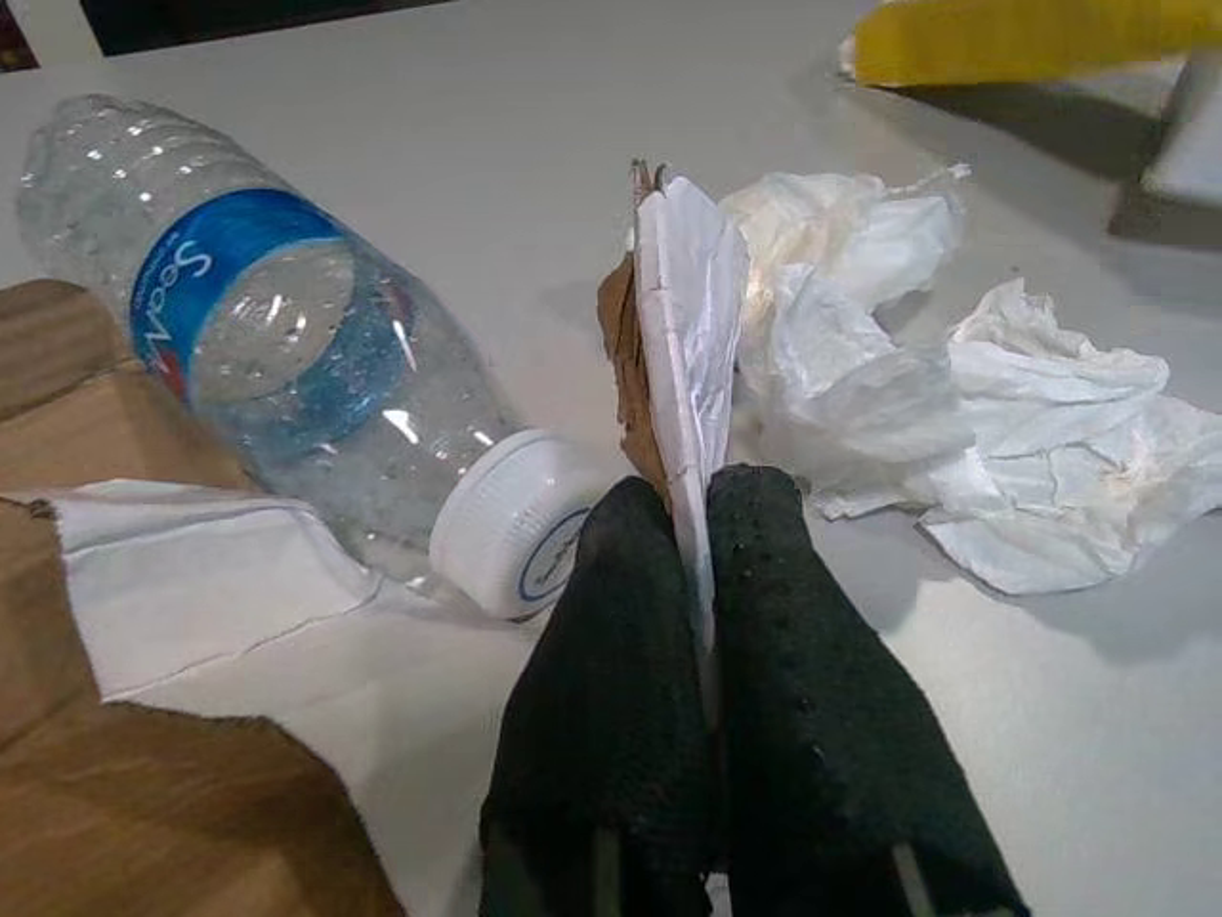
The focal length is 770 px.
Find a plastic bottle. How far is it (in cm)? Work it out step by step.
Pixel: (316, 354)
Opposite edges: (222, 436), (394, 264)
Size in the image = sqrt((394 - 222)^2 + (436 - 264)^2) = 243 px
Actual size ≈ 4.6 cm
Distance from the camera = focal length * actual size / size in the image = 770 * 4.6 / 243 = 14.6 cm
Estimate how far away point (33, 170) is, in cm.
17.2
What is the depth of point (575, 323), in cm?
21.2
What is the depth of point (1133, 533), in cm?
13.8
